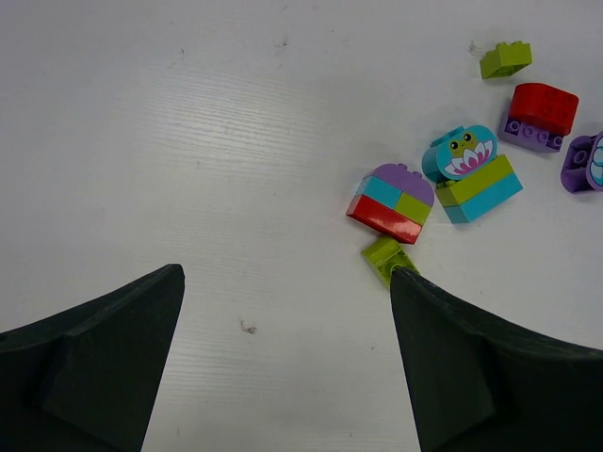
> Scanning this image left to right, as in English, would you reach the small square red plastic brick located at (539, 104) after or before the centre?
After.
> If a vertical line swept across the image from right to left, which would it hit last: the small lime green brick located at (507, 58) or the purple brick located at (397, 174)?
The purple brick.
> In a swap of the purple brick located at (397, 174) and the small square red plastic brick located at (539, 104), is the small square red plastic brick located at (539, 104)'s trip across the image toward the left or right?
Left.
